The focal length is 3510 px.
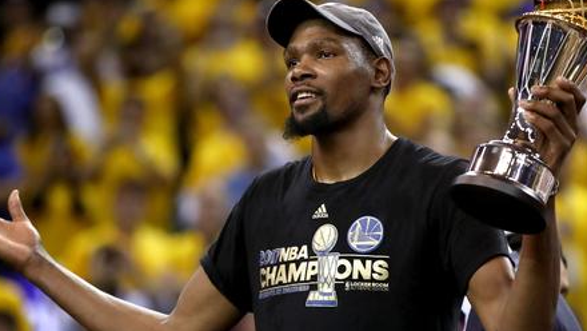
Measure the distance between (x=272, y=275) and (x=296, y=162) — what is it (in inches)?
23.2

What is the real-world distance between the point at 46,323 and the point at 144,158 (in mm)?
2385

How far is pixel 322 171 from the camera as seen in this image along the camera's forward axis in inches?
340

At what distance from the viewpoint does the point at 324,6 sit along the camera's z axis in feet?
28.5

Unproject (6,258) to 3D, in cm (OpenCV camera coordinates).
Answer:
(-72, 23, 884)

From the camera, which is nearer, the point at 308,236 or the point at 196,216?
the point at 308,236

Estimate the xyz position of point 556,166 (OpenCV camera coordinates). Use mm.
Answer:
(546, 1, 7256)

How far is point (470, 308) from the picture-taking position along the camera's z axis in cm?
1034

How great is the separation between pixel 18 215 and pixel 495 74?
14.8 meters

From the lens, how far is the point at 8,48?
26613 millimetres

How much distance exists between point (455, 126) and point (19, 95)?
4.72 metres

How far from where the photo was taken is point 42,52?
25578mm

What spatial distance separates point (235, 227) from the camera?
8.96m

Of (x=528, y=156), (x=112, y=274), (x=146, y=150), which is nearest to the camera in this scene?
(x=528, y=156)

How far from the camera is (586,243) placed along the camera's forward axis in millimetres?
19792

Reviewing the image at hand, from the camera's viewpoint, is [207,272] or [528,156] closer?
[528,156]

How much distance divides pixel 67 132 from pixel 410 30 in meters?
2.62

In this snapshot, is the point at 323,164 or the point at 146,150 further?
the point at 146,150

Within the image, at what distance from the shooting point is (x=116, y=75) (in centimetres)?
2457

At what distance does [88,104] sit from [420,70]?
8.05 feet

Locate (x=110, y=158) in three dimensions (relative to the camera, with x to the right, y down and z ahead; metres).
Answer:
(-1.16, -0.05, 22.11)

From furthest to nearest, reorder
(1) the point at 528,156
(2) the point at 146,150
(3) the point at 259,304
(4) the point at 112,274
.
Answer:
(2) the point at 146,150, (4) the point at 112,274, (3) the point at 259,304, (1) the point at 528,156

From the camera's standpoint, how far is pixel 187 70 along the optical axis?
23.8 meters
